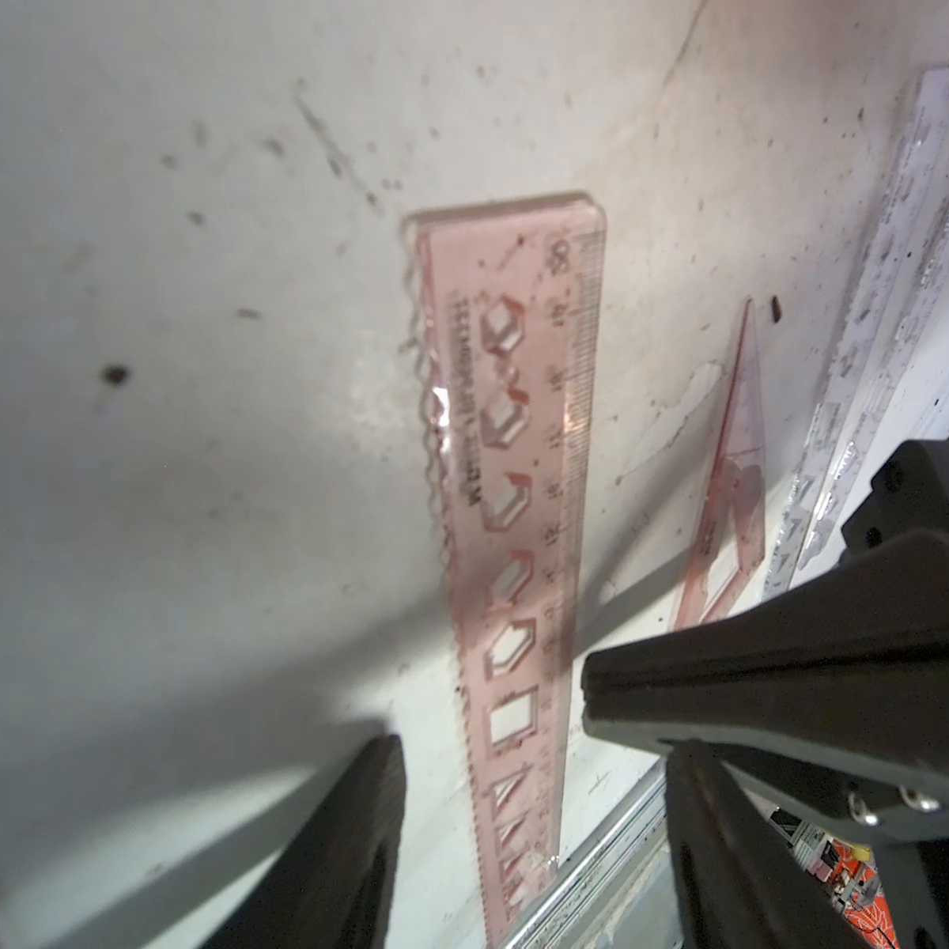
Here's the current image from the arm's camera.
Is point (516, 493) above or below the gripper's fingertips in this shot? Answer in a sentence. In the shot, point (516, 493) is above the gripper's fingertips.
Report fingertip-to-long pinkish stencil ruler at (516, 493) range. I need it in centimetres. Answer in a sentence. The straight-line distance between the gripper tips and the long pinkish stencil ruler at (516, 493) is 4.7 cm.
